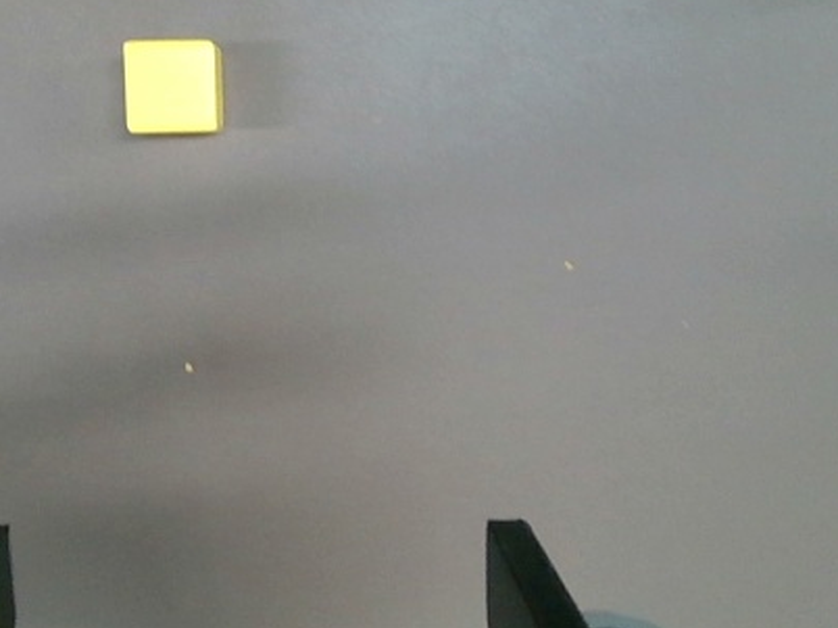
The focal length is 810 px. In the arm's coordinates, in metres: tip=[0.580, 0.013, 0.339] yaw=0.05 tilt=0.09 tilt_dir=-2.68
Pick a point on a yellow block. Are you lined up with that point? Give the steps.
Yellow block: pixel (176, 78)
Spot straight below the gripper: (325, 255)
Error right in the image ≈ -0.078 m
Error up in the image ≈ 0.107 m
Image right, in the arm's axes = (cos(yaw), sin(yaw)) = (cos(0.05), sin(0.05)) = (0.999, 0.050)
Image up, in the arm's axes = (-sin(yaw), cos(yaw)) = (-0.050, 0.999)
Move = error right × image right + error up × image up = -0.078 × (0.999, 0.050) + 0.107 × (-0.050, 0.999) = (-0.083, 0.103) m
Goal = tip + move = (0.580, 0.013) + (-0.083, 0.103) = (0.497, 0.116) m
Distance to move = √((-0.083)² + 0.103²) = 0.132 m
Lined up (within 0.02 m)? 0.132 ≥ 0.02, so no
